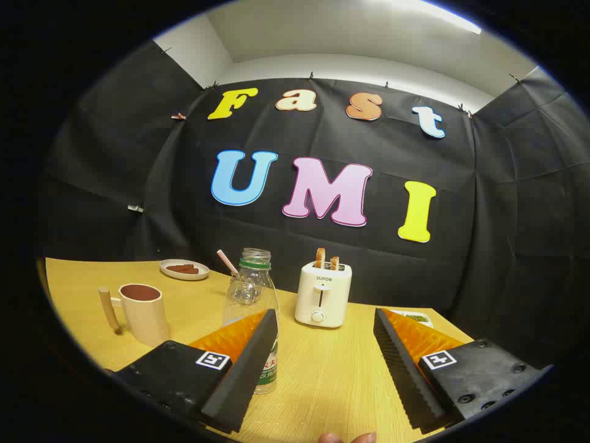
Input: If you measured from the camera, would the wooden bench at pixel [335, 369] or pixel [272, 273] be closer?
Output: The wooden bench at pixel [335, 369]
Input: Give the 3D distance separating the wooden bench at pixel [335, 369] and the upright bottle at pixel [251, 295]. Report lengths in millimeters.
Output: 229 millimeters
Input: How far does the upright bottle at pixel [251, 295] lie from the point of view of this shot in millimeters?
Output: 200 millimeters
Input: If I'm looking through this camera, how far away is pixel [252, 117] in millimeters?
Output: 1014 millimeters
